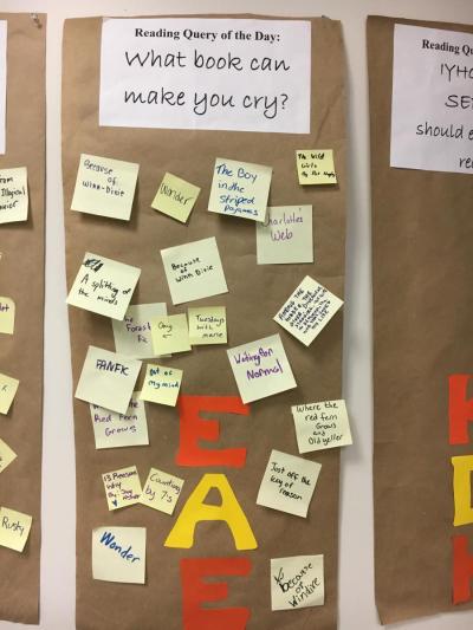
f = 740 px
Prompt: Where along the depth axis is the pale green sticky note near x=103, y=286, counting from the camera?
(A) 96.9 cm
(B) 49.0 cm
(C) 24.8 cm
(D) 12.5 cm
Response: A

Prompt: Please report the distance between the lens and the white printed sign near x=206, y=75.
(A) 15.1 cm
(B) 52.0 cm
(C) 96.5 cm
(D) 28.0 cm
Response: C

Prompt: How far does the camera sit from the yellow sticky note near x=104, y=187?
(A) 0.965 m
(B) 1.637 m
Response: A

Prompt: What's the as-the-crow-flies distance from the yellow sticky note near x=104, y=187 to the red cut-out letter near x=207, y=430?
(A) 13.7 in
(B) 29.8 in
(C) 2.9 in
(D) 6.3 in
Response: A

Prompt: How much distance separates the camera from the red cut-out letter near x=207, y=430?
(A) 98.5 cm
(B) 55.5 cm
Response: A

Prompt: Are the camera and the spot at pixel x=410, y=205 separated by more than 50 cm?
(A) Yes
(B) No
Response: A

